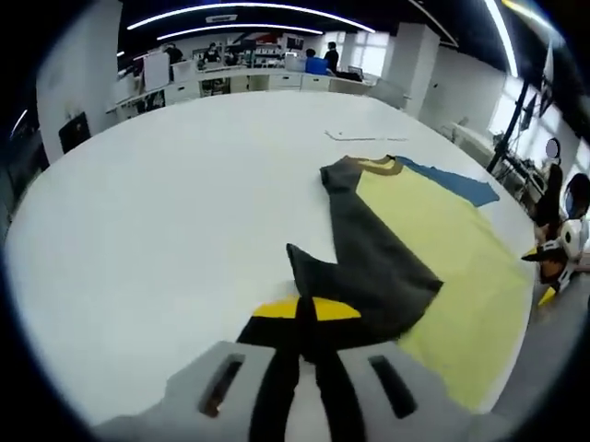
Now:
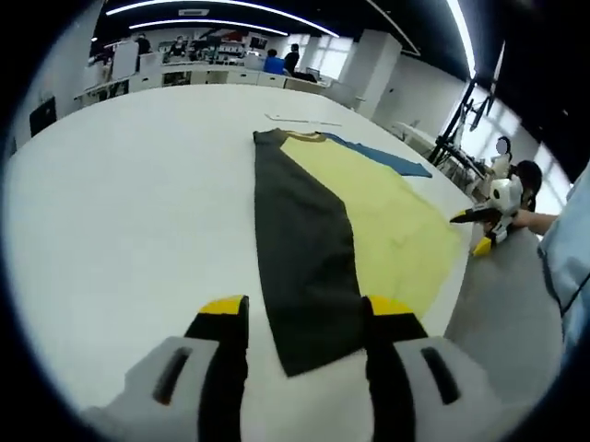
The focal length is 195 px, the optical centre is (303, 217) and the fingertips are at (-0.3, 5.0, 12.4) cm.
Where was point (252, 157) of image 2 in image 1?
[324, 204]
